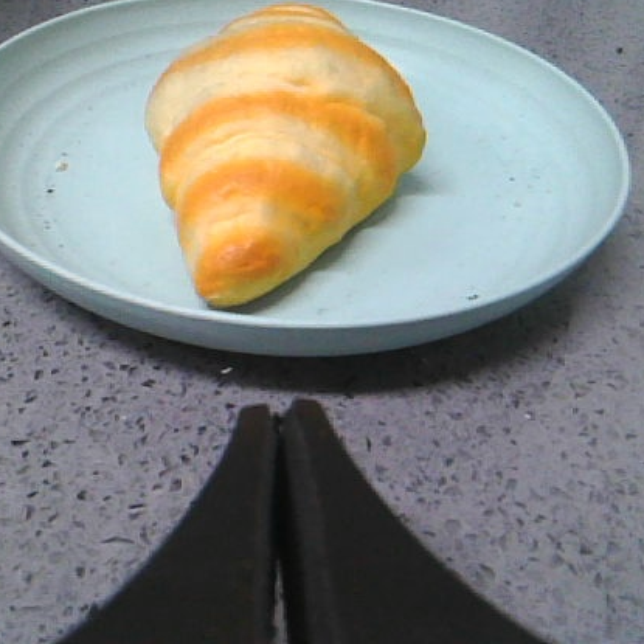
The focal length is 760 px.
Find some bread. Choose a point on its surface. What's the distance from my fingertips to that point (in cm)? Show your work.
Where the fingertips would meet: at (290, 461), depth ≈ 11.7 cm
Bread: at (276, 149), depth ≈ 19.6 cm
Ahead = object depth - fingertip depth = 19.6 - 11.7 = 7.9 cm
Right of the fingertips ≈ -0.3 cm
Down from the fingertips ≈ -5.9 cm
Straight-line distance = sqrt(ahead^2 + right^2 + down^2) = sqrt(7.9^2 + (-0.3)^2 + (-5.9)^2) = 9.9 cm
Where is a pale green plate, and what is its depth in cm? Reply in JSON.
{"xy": [512, 231], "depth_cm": 22.9}
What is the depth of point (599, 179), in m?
0.222
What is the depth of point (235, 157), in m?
0.196
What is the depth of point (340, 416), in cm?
17.4
